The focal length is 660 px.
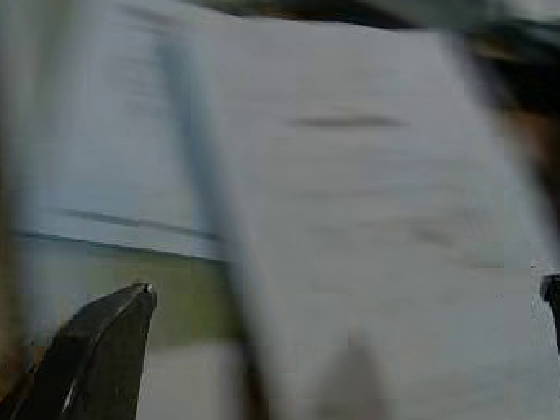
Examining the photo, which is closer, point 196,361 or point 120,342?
point 120,342

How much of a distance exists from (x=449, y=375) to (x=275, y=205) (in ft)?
0.193

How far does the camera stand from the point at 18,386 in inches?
3.07

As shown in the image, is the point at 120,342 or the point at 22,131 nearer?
the point at 120,342

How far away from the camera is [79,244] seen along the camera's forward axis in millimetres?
152

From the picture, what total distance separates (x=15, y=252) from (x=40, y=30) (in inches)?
2.74

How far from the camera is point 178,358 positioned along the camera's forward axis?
141mm

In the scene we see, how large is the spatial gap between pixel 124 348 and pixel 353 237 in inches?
3.42

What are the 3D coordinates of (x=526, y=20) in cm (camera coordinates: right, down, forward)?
(11.6, -8.9, 30.7)

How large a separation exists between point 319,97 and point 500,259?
0.072 metres

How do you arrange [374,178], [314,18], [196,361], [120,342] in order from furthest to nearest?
[314,18], [374,178], [196,361], [120,342]

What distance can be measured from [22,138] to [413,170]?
4.32 inches

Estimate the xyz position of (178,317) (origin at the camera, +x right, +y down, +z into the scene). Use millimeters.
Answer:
(-22, 24, 147)

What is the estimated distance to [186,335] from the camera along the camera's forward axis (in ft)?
0.477

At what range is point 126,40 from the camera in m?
0.196

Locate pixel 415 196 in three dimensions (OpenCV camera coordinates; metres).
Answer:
(0.039, -0.004, 0.192)

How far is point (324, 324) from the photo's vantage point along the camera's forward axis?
0.152 meters

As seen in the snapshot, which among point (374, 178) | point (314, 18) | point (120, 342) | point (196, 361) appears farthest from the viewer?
point (314, 18)

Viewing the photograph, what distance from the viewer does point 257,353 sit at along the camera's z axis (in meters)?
0.149

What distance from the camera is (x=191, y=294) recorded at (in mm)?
152

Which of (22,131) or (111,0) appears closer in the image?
(22,131)

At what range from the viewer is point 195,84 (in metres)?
0.187

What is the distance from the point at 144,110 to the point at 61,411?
120 mm
